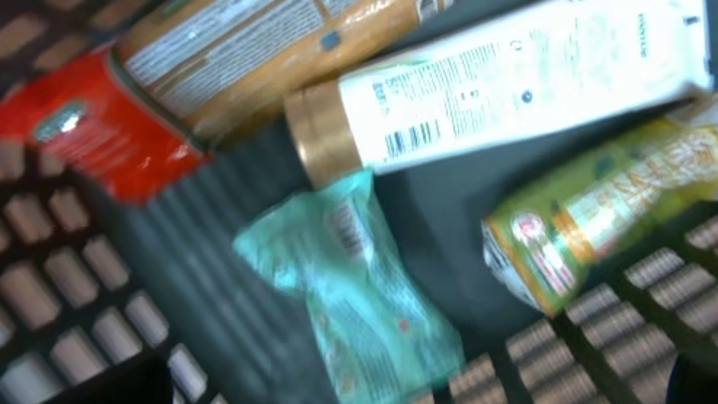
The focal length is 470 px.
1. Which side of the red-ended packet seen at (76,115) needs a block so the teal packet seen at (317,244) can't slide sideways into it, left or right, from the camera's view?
right
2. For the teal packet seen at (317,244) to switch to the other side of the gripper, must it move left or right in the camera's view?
right
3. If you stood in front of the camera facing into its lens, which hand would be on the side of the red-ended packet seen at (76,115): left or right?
right
